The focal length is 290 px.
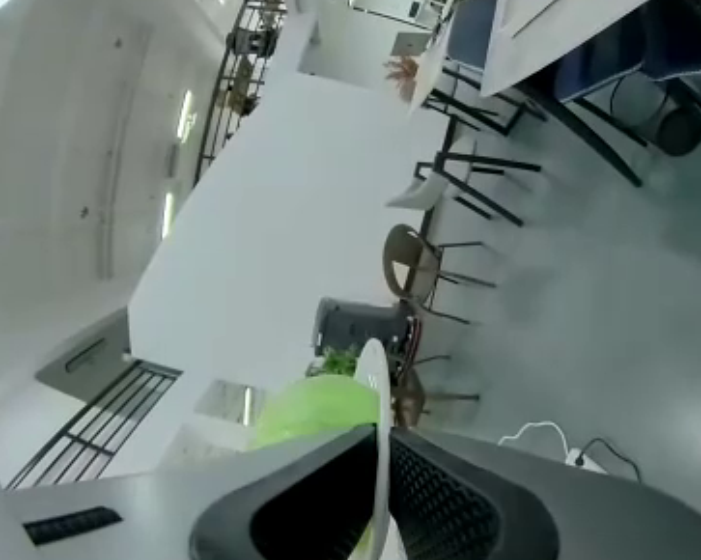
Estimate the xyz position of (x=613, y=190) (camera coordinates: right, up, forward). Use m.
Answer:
(1.056, 0.374, 0.882)

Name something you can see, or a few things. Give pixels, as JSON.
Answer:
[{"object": "cabbage", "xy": [313, 410]}]

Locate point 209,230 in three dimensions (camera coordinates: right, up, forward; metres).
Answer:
(-1.631, 0.566, 3.204)

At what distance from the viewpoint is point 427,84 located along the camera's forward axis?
1.376 metres

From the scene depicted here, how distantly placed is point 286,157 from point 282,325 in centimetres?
190.7

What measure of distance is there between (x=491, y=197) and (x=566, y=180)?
2.506 ft

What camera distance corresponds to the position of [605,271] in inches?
35.17

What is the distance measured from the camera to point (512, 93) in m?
1.451

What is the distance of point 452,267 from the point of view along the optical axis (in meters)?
2.360

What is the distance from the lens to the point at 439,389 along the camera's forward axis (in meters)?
2.122

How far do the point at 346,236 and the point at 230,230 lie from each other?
1320 millimetres

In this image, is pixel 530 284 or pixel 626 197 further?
pixel 530 284

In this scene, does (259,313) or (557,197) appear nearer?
(557,197)

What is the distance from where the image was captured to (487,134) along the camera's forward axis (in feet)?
6.963

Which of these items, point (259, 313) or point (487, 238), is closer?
point (487, 238)

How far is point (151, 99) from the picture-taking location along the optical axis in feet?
14.686

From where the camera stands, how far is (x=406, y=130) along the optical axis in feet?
9.629

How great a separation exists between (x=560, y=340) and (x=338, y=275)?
2.439m
